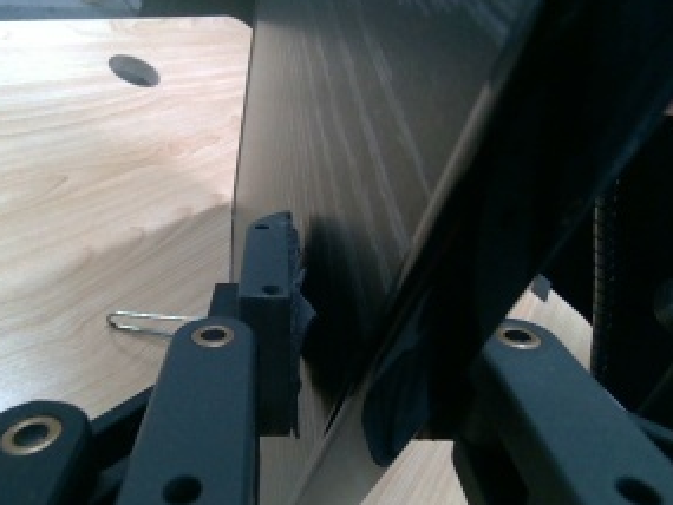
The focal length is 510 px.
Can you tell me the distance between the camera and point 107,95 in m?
0.43

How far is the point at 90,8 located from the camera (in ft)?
5.72

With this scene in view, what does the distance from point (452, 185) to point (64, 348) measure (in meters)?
0.27

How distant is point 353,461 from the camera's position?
8.3cm

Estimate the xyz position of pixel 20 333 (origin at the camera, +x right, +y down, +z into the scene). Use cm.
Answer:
(-16.9, 4.4, 25.6)

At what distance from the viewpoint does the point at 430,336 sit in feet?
0.21

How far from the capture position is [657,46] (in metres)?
0.04

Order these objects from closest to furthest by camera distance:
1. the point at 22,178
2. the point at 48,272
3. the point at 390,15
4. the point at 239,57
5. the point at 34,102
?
the point at 390,15 < the point at 48,272 < the point at 22,178 < the point at 34,102 < the point at 239,57

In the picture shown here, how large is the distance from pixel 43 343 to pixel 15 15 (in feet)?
5.59

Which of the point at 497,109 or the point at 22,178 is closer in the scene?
the point at 497,109

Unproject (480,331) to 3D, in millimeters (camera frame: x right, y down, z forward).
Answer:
(17, 10, 64)

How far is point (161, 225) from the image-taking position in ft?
1.19

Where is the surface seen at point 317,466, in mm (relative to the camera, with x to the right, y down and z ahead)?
(-3, 36, 87)

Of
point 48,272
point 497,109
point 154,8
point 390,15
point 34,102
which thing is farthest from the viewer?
point 154,8

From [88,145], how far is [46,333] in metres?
0.17

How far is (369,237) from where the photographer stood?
0.07 m

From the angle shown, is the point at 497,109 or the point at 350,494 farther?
the point at 350,494

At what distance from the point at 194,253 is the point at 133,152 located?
0.11 m

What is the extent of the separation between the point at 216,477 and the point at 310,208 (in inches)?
2.93

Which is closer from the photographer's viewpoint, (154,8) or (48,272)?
(48,272)

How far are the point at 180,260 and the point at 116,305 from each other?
62mm

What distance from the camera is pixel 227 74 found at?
0.56 metres

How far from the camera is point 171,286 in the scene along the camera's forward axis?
1.082ft
